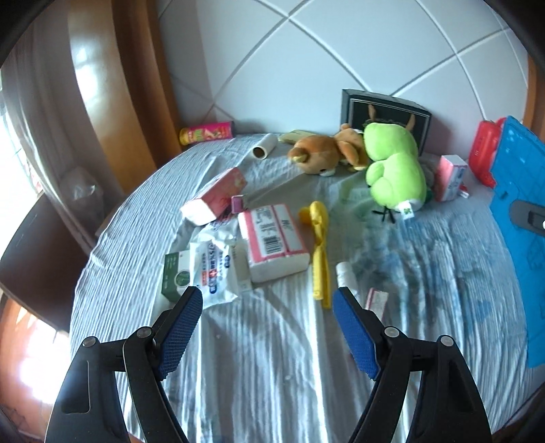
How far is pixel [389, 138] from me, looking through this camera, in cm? 35.1
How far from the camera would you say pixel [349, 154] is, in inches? 16.2
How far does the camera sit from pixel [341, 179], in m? 0.481
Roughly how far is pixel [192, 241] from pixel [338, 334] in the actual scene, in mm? 273
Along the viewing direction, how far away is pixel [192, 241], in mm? 343
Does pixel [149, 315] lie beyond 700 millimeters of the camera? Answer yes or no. no
